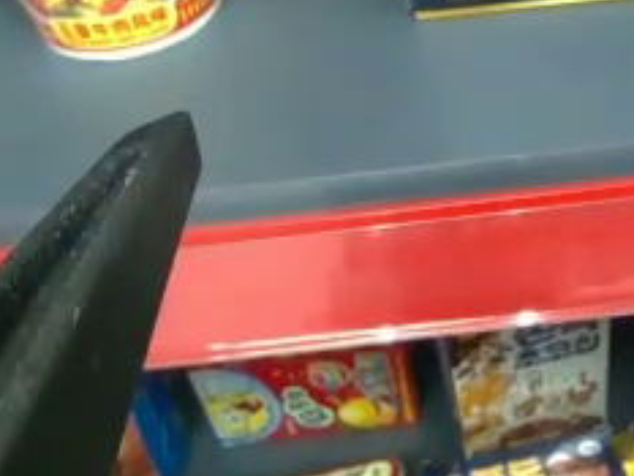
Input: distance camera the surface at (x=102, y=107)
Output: Relative to the camera, the surface at (x=102, y=107) sits at a depth of 29.4 centimetres.
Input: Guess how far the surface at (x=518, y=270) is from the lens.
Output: The depth of the surface at (x=518, y=270) is 24.2 centimetres.
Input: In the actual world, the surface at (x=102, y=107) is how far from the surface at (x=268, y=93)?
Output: The distance of the surface at (x=102, y=107) from the surface at (x=268, y=93) is about 5.3 centimetres.
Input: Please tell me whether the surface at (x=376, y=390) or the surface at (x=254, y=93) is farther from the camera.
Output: Of the surface at (x=376, y=390) and the surface at (x=254, y=93), the camera is farther from the surface at (x=376, y=390).
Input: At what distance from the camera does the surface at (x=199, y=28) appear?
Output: The depth of the surface at (x=199, y=28) is 31.8 centimetres.
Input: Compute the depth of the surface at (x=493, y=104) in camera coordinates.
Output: The distance from the camera to the surface at (x=493, y=104) is 26.2 centimetres.
